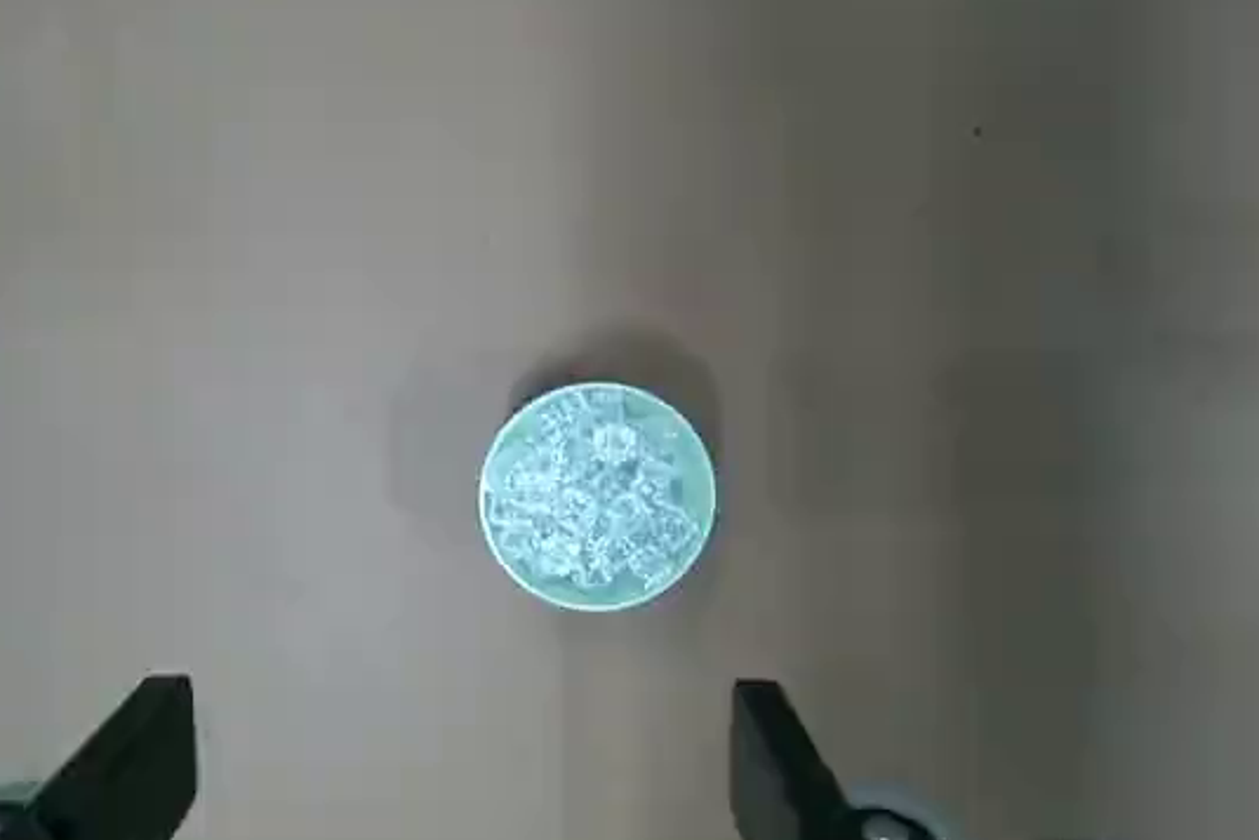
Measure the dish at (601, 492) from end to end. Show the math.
Physical span ≈ 13.8 cm
Opposite edges: (478, 496), (716, 496)
Span in the image = 716 - 478 = 238 px
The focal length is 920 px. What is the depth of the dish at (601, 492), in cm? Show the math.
Depth = focal length · physical span / span in the image = 920 · 13.8 / 238 = 53.3 cm
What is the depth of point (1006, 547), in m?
0.580
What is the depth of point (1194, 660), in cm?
59.0
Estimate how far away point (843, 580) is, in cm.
58.3
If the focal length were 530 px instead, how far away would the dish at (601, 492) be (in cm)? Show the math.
Depth = focal length · physical span / span in the image = 530 · 13.8 / 238 = 30.7 cm
